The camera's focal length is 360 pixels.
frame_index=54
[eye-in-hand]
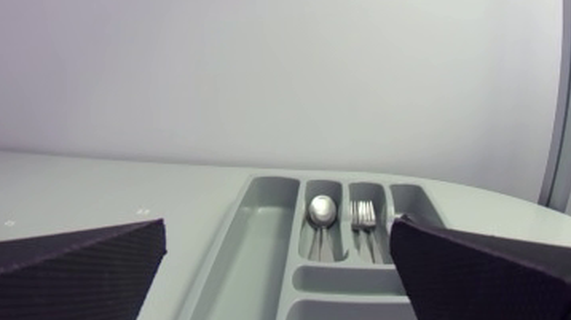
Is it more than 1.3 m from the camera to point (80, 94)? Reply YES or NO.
NO.

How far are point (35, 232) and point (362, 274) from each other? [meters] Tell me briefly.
~0.459 m

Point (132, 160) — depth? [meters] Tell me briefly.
Somewhere near 0.825 m.

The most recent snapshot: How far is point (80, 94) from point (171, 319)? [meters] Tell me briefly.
Somewhere around 0.679 m.

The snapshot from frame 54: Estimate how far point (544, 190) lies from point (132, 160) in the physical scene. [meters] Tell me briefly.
0.936 m

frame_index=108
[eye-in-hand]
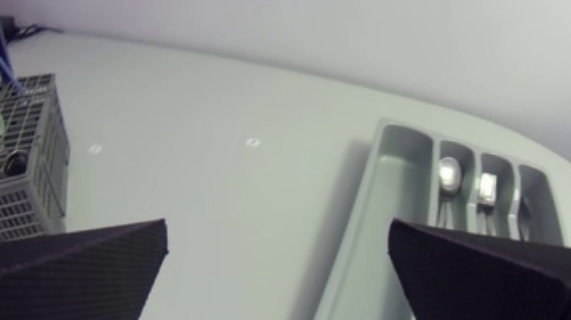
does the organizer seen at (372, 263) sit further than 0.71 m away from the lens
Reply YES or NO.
NO.

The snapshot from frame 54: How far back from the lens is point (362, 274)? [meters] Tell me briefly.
About 0.353 m.

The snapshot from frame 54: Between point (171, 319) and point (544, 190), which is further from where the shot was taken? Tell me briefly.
Probably point (544, 190).

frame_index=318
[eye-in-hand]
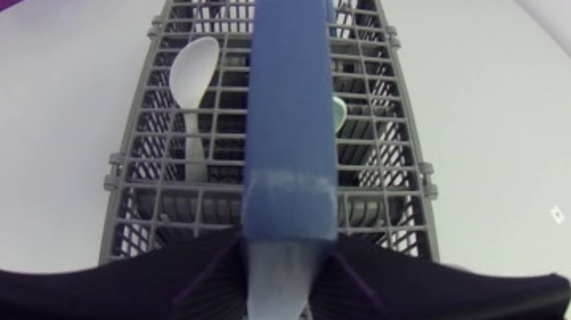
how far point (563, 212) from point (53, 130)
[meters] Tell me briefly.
Straight line: 0.523 m.

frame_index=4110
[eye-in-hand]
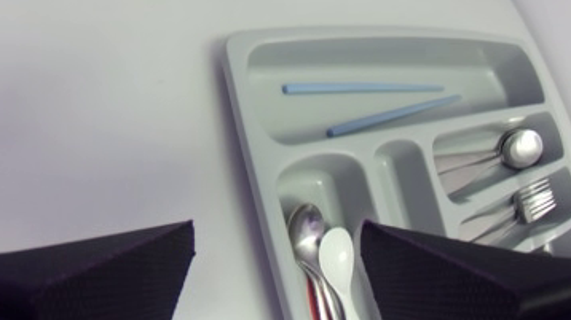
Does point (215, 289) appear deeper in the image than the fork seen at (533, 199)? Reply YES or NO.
NO.

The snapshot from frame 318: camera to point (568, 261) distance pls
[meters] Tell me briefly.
Roughly 0.269 m from the viewpoint.

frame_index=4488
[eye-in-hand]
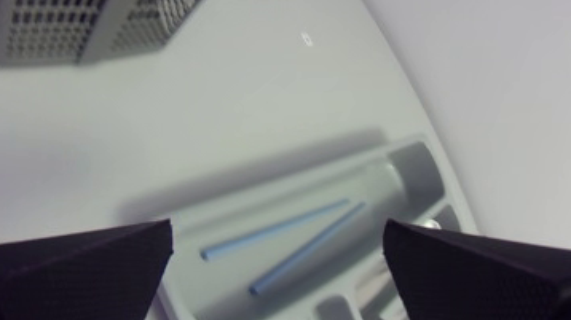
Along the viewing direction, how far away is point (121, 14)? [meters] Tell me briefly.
Point (121, 14) sits about 0.195 m away.

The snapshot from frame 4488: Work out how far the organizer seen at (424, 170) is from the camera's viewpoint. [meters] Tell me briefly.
I'd estimate 0.426 m.

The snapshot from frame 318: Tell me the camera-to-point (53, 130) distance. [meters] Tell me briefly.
It's roughly 0.300 m from the lens.

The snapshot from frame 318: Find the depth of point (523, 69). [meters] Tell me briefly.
Roughly 0.391 m.

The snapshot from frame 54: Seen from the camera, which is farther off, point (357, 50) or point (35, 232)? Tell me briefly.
Looks like point (357, 50).

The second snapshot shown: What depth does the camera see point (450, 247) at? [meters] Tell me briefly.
Point (450, 247) sits about 0.072 m away.

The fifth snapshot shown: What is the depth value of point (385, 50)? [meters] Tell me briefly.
Around 0.603 m.

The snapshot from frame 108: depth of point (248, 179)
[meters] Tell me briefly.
Roughly 0.468 m from the viewpoint.

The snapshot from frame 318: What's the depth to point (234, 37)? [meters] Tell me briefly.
Its depth is about 0.204 m.

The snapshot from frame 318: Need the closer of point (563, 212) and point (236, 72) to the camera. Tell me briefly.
Point (236, 72) is closest.

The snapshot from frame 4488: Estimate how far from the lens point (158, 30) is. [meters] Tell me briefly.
The camera is 0.241 m from point (158, 30).

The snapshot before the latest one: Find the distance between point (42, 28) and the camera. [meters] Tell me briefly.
Estimated at 0.204 m.

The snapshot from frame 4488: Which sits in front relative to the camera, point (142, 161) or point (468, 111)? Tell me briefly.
Looks like point (142, 161).

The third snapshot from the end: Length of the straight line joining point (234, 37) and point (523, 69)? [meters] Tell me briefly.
Looks like 0.394 m.

